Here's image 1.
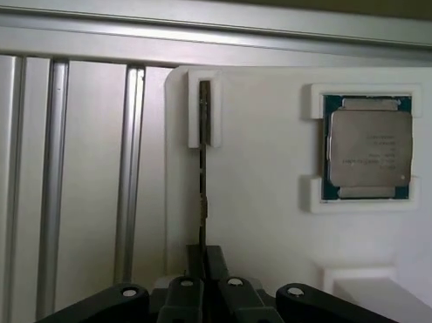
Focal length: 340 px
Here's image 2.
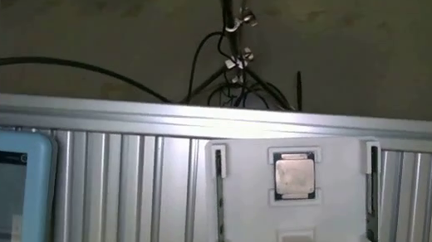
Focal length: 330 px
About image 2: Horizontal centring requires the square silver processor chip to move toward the left.
